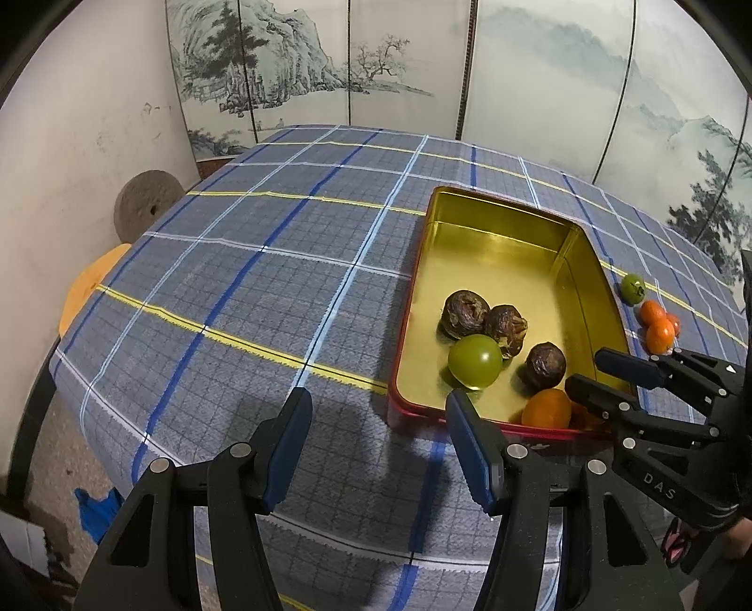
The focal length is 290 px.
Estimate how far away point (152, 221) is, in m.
1.100
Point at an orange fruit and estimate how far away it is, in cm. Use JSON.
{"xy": [549, 408], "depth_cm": 15.3}
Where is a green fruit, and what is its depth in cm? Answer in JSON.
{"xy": [476, 361], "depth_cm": 17.2}
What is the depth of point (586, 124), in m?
0.561
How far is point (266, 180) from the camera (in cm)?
38.4
